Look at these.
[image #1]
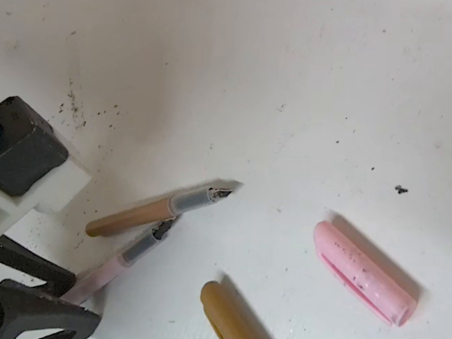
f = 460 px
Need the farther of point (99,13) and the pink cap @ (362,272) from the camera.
Point (99,13).
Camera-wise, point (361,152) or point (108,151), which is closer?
Point (361,152).
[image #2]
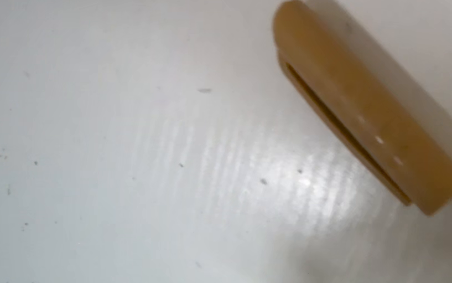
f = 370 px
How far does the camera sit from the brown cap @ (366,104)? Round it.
Approximately 8 cm.
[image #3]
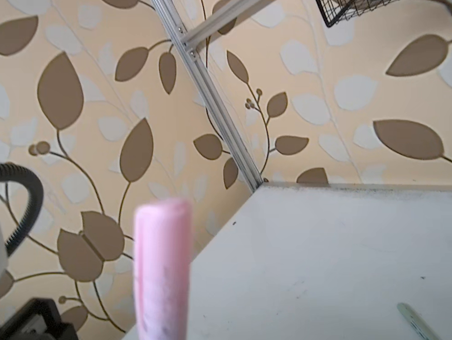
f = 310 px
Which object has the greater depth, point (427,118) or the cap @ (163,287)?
Point (427,118).
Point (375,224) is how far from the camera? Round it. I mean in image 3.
Approximately 58 cm.
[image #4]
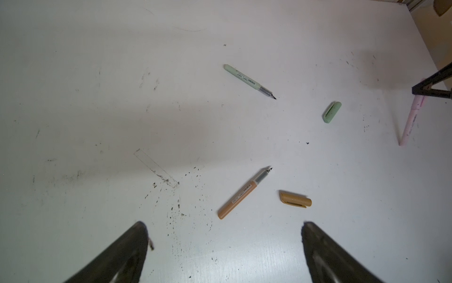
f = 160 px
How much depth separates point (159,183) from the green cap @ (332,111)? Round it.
Approximately 9 cm.
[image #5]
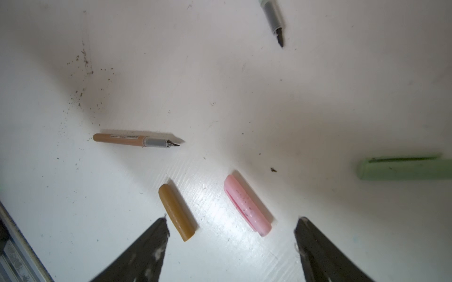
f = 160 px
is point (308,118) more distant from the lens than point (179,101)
No.
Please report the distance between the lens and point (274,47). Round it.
Approximately 15 cm.
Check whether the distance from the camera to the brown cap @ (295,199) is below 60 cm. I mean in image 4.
Yes.
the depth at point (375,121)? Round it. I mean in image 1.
Approximately 22 cm.
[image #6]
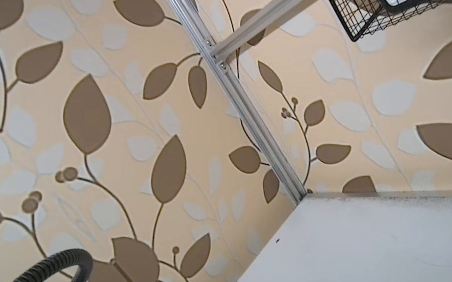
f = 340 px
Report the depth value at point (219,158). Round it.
Approximately 86 cm.
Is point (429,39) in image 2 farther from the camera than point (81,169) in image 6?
No.
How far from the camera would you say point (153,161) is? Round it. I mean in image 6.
Approximately 77 cm.
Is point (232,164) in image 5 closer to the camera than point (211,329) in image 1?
Yes.
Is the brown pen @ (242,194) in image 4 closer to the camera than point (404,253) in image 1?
No.
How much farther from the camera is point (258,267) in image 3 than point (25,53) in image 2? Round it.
45 cm.
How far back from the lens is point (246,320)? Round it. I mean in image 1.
Approximately 25 cm.
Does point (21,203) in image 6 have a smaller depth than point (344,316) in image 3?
No.
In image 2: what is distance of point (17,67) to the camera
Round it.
Approximately 17 cm.
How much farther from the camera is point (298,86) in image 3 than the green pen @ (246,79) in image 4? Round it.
35 cm.
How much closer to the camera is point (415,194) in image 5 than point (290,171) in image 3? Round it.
70 cm.
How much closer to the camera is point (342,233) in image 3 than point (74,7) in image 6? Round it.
13 cm.
